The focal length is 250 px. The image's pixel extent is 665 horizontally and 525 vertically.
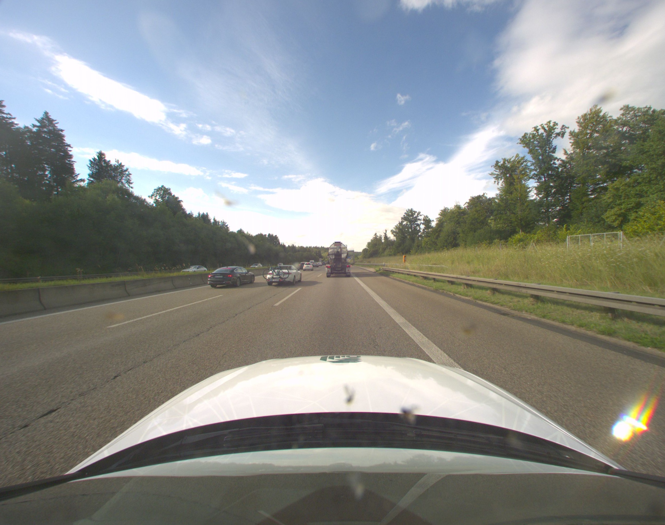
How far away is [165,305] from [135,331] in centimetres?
405

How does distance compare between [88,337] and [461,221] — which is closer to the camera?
[88,337]

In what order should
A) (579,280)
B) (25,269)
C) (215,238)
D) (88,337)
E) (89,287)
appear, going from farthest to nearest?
(215,238) > (25,269) > (89,287) > (579,280) > (88,337)

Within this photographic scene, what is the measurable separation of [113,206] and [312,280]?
3432 cm

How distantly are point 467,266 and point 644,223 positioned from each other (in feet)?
32.1

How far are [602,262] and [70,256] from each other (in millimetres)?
51817

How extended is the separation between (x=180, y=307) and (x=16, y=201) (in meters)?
40.4

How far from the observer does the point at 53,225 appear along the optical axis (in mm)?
31169

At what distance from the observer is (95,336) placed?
5.42 m

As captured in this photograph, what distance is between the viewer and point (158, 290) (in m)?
14.6

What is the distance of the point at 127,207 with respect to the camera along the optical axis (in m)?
37.8

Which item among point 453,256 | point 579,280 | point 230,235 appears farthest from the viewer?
point 230,235

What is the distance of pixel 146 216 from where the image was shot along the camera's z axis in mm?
42595

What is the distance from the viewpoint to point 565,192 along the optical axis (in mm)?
51265

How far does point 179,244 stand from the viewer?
48.2 metres

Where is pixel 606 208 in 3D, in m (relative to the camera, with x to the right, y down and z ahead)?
(37.29, -7.17, 34.48)

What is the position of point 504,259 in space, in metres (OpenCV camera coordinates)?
(10.98, -0.13, 16.36)

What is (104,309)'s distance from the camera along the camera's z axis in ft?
28.8

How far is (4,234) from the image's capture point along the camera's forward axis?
26.4 metres

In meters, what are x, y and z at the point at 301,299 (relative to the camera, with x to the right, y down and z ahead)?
(-1.47, 1.57, 10.26)

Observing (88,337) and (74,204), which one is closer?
(88,337)

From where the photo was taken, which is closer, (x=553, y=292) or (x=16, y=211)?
(x=553, y=292)

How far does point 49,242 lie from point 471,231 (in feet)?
235
